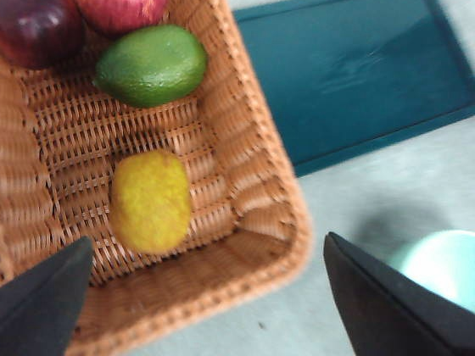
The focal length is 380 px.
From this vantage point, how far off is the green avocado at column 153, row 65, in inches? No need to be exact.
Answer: 11
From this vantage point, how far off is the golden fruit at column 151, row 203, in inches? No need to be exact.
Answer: 10
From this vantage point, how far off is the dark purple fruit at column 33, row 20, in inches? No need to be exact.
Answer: 10
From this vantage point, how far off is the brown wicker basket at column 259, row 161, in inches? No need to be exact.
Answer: 11
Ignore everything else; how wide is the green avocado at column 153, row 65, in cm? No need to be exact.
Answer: 5
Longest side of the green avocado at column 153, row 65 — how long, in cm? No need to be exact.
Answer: 8
